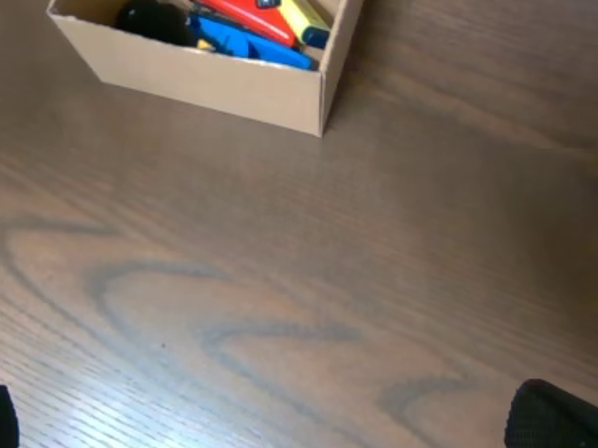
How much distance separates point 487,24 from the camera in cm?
43.5

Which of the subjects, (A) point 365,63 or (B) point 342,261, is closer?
(B) point 342,261

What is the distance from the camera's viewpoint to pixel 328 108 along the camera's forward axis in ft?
1.338

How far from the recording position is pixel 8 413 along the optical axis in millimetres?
91

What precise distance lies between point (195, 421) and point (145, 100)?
0.256m

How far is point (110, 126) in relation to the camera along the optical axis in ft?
1.378

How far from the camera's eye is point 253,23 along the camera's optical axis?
1.311 ft

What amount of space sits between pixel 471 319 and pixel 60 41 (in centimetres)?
40.4

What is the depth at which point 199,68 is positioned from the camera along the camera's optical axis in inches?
13.71

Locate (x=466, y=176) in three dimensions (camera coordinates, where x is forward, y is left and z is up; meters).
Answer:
(0.405, -0.125, 0.036)

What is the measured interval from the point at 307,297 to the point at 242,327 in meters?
0.052

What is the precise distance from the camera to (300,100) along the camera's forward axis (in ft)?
1.175

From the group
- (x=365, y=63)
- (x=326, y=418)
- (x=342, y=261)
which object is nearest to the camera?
(x=326, y=418)

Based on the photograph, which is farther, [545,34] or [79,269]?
[545,34]

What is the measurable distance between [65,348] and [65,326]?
17 millimetres

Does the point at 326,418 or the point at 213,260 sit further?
the point at 213,260

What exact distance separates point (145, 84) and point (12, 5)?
0.164 meters

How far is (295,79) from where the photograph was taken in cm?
33.1

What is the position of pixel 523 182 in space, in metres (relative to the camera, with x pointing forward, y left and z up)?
(0.403, -0.166, 0.030)

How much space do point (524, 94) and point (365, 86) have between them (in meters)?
0.122

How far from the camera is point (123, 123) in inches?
16.56

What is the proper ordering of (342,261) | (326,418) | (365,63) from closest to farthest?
1. (326,418)
2. (342,261)
3. (365,63)

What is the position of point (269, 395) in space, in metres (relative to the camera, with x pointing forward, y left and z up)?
(0.370, 0.021, -0.122)
